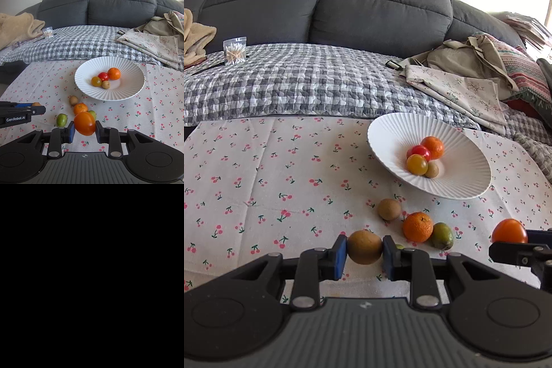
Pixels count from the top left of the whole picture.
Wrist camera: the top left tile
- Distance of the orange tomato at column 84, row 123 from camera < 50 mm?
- no
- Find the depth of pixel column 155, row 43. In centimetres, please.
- Maybe 44.2 cm.
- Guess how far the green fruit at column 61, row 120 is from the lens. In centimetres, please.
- 24.2 cm or so.
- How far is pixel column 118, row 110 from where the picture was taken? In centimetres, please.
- Around 27.1 cm.
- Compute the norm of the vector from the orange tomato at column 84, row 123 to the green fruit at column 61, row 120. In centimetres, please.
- About 13.6 cm, straight-line.
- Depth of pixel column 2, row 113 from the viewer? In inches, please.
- Looks like 3.9 in.
